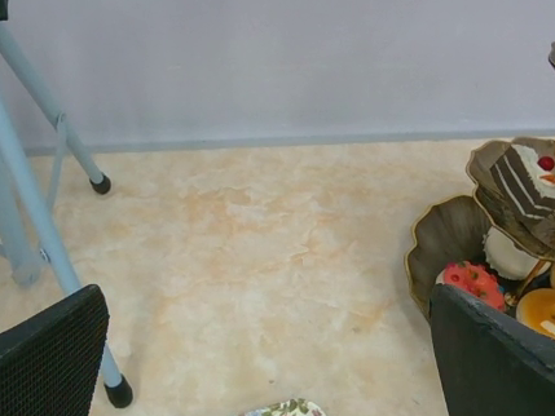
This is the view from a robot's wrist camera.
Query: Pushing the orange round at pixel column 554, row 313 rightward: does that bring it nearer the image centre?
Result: no
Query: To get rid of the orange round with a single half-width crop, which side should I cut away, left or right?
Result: right
